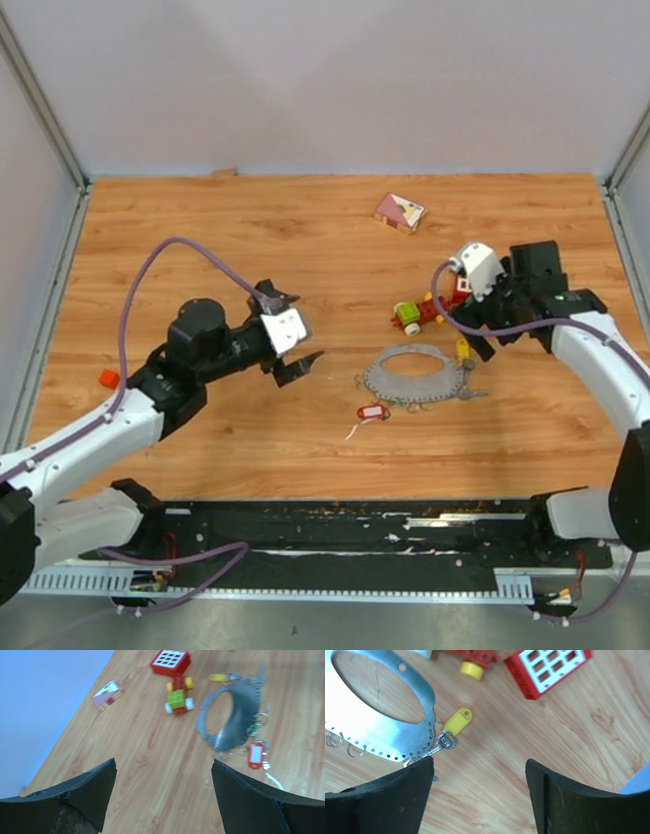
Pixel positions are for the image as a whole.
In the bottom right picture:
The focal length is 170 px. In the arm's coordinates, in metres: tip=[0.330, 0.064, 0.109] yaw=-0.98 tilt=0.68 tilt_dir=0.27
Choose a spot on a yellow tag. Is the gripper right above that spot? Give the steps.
Yellow tag: pixel (458, 722)
Spot straight below the gripper: (466, 738)
Error right in the image ≈ -0.011 m
Error up in the image ≈ 0.024 m
Image right, in the arm's axes = (cos(yaw), sin(yaw)) = (cos(-0.98), sin(-0.98)) = (0.557, -0.830)
Image up, in the arm's axes = (-sin(yaw), cos(yaw)) = (0.830, 0.557)
Move = error right * image right + error up * image up = -0.011 * (0.557, -0.830) + 0.024 * (0.830, 0.557) = (0.014, 0.022) m
Target = tip + move = (0.330, 0.064) + (0.014, 0.022) = (0.344, 0.086) m
Length of the move = sqrt(0.014^2 + 0.022^2) = 0.026 m
Lined up (within 0.02 m)? 0.026 >= 0.02, so no
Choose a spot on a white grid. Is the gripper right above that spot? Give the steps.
White grid: pixel (549, 670)
Spot straight below the gripper: (466, 738)
Error right in the image ≈ 0.103 m
Error up in the image ≈ 0.090 m
Image right, in the arm's axes = (cos(yaw), sin(yaw)) = (cos(-0.98), sin(-0.98)) = (0.557, -0.830)
Image up, in the arm's axes = (-sin(yaw), cos(yaw)) = (0.830, 0.557)
Move = error right * image right + error up * image up = 0.103 * (0.557, -0.830) + 0.090 * (0.830, 0.557) = (0.132, -0.035) m
Target = tip + move = (0.330, 0.064) + (0.132, -0.035) = (0.462, 0.029) m
Length of the move = sqrt(0.132^2 + (-0.035)^2) = 0.137 m
Lined up (within 0.02 m)? 0.137 >= 0.02, so no
